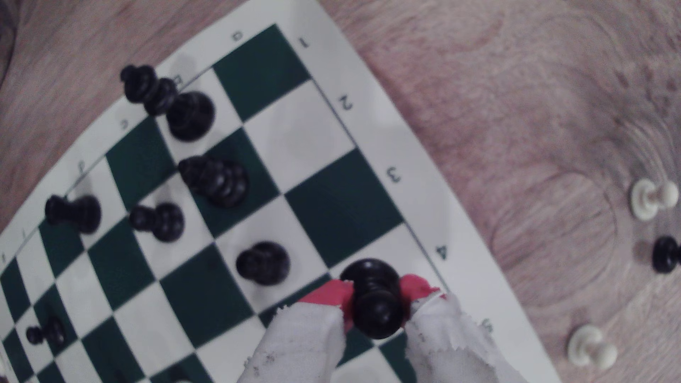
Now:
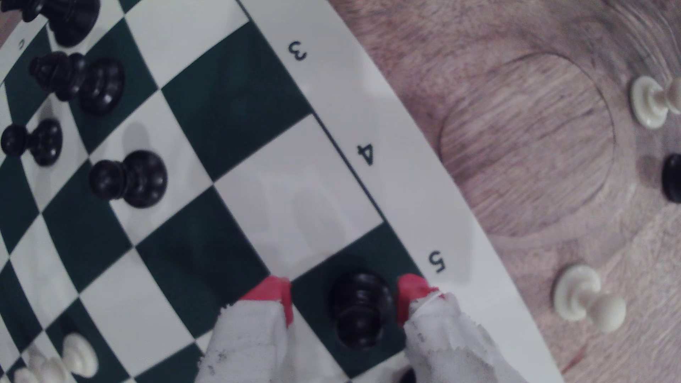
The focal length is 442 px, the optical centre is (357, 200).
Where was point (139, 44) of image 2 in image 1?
[260, 153]
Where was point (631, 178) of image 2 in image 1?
[627, 259]
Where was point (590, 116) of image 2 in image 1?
[598, 216]
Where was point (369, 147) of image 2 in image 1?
[444, 247]
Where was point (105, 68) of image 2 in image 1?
[232, 170]
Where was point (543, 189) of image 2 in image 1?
[562, 273]
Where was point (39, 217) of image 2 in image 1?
[156, 284]
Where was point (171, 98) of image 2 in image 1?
[292, 203]
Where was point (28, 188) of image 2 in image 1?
[143, 258]
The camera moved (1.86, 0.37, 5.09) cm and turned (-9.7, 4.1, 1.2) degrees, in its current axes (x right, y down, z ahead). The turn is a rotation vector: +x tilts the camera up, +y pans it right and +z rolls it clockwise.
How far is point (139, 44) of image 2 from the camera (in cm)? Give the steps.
Same point in image 1: (260, 153)
Lens distortion: too large to triangulate
Depth by eye ≈ 12.0 cm
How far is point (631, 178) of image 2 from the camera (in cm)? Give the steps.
Same point in image 1: (627, 259)
Lens distortion: too large to triangulate
Depth by eye ≈ 11.9 cm
